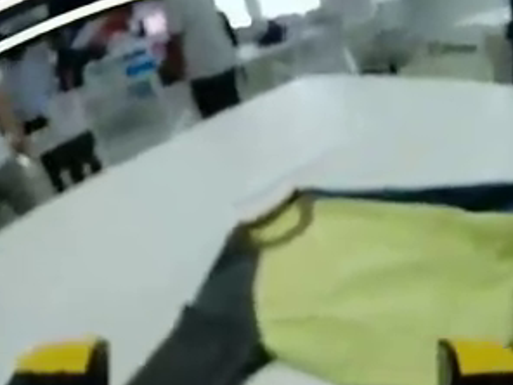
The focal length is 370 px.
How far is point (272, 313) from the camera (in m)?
0.376
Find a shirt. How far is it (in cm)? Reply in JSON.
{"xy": [193, 16], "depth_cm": 195.8}
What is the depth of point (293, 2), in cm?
502.4
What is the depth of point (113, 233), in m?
0.661
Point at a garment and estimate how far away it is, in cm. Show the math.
Location: (215, 94)
Edges: (194, 101), (235, 89)
Apparent size = √((235 − 194)² + (101 − 89)²) = 43 px
Actual size ≈ 27.1 cm
Depth = focal length × actual size ÷ apparent size = 370 × 27.1 ÷ 43 = 233.2 cm
